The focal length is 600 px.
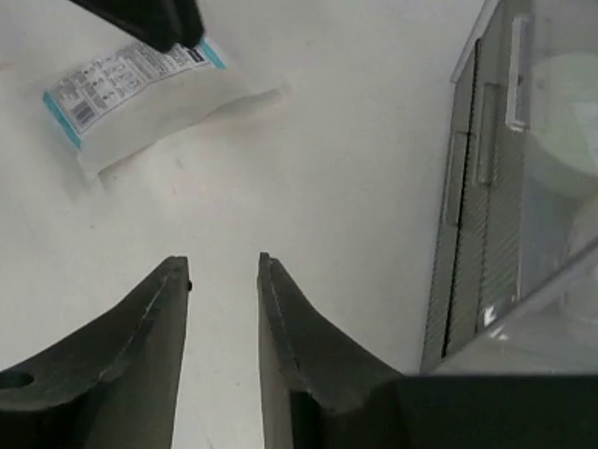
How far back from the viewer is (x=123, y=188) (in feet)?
1.412

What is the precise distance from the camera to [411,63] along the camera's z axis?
497 mm

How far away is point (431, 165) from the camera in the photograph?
0.456m

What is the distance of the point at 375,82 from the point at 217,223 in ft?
0.577

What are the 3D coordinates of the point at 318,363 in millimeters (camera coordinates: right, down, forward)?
(3, 19, 85)

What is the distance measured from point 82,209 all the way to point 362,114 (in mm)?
223

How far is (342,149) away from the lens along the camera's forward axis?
457 millimetres

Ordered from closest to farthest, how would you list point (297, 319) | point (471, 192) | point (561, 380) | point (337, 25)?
point (561, 380) < point (297, 319) < point (471, 192) < point (337, 25)

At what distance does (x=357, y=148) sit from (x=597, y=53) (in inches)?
6.95

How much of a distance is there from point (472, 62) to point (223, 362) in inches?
10.72

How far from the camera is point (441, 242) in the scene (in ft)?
1.336

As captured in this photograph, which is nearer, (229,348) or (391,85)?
(229,348)

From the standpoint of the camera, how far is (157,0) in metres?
0.251

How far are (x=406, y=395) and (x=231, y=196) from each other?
1.314 feet

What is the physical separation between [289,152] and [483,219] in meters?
0.175

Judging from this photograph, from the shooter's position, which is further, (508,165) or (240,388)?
(240,388)

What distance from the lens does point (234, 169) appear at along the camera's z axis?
1.455 ft

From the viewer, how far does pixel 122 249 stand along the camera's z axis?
1.345 feet

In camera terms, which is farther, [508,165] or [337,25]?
[337,25]

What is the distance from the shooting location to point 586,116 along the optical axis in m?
0.305

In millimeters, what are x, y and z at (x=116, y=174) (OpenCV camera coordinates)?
(-135, -37, 435)

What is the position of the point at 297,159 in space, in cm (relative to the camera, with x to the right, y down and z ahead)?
(-0.2, -4.9, 45.1)

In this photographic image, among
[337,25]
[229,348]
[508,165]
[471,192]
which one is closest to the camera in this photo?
[508,165]
